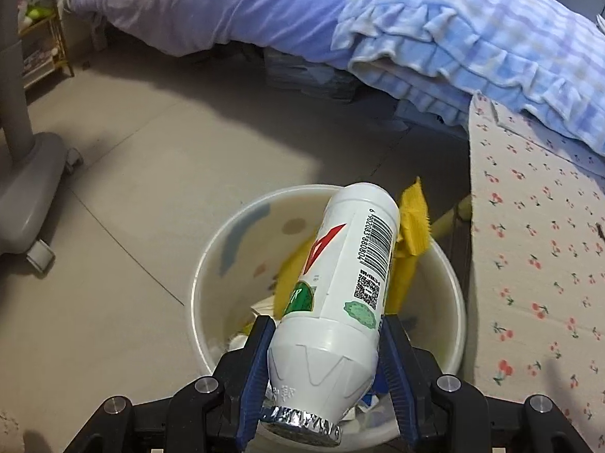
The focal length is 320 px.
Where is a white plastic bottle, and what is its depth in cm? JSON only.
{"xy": [339, 298], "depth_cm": 11.0}
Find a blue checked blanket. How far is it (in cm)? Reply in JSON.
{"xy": [493, 50], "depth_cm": 33.9}
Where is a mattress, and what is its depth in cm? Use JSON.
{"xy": [572, 307], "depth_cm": 21.8}
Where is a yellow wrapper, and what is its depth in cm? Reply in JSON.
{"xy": [408, 236], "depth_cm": 18.7}
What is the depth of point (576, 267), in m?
0.243
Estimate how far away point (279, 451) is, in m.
0.295
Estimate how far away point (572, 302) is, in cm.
22.1
